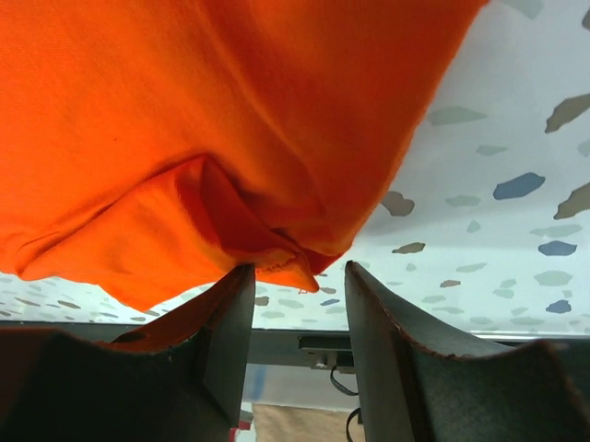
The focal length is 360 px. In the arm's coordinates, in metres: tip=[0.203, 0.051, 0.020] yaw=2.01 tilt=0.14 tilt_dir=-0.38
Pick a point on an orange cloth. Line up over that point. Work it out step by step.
Orange cloth: at (187, 140)
Going straight down, the gripper lands at: (299, 268)
Gap right in the picture ≈ -0.036 m
Gap up in the picture ≈ 0.055 m
Picture right, in the arm's axes = (cos(yaw), sin(yaw)) = (cos(2.01), sin(2.01)) = (-0.425, 0.905)
Picture up, in the arm's axes = (-sin(yaw), cos(yaw)) = (-0.905, -0.425)
Move = gap right × picture right + gap up × picture up = -0.036 × (-0.425, 0.905) + 0.055 × (-0.905, -0.425) = (-0.034, -0.056) m
Goal = tip + move = (0.203, 0.051) + (-0.034, -0.056) = (0.169, -0.005) m
Length of the move = √((-0.034)² + (-0.056)²) = 0.066 m
Lined up to begin with (within 0.02 m)? 0.066 ≥ 0.02, so no
